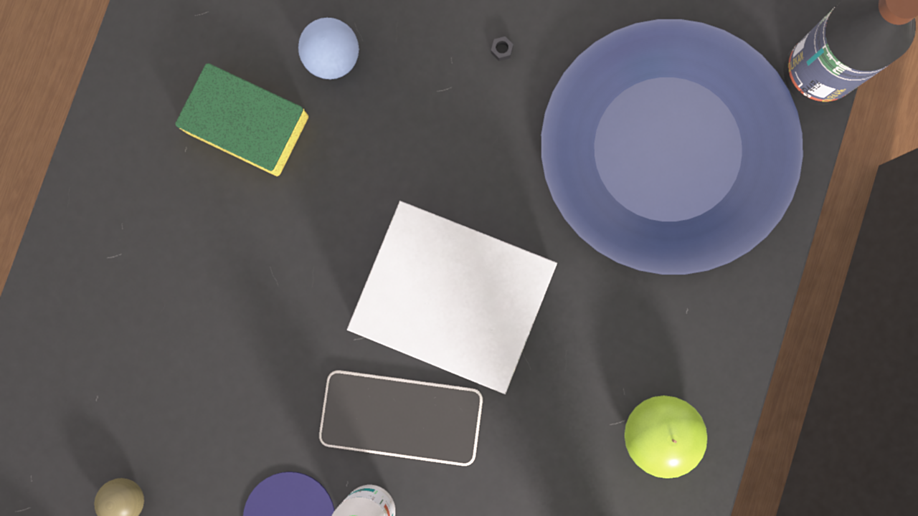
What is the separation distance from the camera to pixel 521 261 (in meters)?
0.80

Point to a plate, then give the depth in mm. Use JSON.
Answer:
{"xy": [671, 146], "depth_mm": 867}

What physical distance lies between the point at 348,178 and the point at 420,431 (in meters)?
0.25

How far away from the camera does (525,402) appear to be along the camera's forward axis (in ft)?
2.80

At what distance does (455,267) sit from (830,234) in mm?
1080

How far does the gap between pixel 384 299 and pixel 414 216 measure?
0.08 metres

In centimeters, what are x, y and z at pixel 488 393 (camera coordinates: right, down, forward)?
(2.8, 12.7, 85.5)

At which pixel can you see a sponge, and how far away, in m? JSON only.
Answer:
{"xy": [242, 119], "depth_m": 0.856}

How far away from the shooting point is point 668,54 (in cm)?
86.8

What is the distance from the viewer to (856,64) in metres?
0.75

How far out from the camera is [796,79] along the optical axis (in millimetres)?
847

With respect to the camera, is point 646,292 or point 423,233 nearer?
point 423,233

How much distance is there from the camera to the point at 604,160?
868mm

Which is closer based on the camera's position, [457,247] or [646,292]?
[457,247]

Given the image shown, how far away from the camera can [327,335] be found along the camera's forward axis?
0.86m

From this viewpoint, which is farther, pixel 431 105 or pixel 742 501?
pixel 742 501

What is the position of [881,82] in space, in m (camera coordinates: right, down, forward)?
(0.776, -0.323, 1.665)

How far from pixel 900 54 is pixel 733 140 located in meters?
0.17

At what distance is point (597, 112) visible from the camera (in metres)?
0.87
